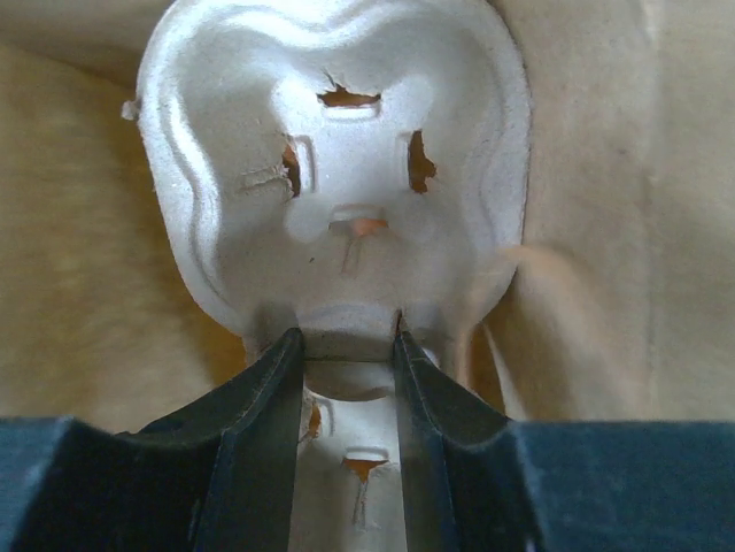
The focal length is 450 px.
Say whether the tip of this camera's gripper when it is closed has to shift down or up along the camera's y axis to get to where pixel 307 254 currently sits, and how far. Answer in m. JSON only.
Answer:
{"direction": "up", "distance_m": 0.028}

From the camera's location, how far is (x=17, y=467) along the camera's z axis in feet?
0.10

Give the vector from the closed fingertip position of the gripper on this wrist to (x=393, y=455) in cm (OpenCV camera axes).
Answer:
(1.4, 4.3, 1.0)

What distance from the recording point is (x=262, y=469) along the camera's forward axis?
7.6cm

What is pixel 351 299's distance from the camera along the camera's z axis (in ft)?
0.49

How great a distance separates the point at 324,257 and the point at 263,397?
7.7cm

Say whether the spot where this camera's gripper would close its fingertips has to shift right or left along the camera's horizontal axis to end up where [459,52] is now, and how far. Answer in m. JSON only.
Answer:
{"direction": "right", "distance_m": 0.032}

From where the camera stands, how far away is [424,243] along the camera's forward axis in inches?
6.16

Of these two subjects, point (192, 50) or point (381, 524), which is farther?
point (381, 524)

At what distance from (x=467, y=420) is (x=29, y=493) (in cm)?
6.0

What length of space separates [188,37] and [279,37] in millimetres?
24

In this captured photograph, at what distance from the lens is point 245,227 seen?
144 millimetres

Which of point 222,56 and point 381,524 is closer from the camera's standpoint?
point 222,56

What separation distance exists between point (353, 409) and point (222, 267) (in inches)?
2.54

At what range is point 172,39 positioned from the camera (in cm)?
11.5

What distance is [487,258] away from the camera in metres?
0.15

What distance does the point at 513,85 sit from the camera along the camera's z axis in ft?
0.41

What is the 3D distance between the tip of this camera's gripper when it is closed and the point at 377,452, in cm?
4.3

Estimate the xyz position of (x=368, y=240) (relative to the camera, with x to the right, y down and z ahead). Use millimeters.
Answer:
(-1, -14, 159)

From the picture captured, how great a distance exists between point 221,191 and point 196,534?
9.9 centimetres

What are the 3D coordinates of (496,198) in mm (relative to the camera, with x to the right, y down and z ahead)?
(40, -26, 141)

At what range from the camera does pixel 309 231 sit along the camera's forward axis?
0.523ft

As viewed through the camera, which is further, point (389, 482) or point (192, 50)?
point (389, 482)

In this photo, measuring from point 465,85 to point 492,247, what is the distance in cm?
5.0

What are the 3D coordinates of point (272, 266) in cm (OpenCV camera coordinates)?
(-3.3, -0.5, 15.3)
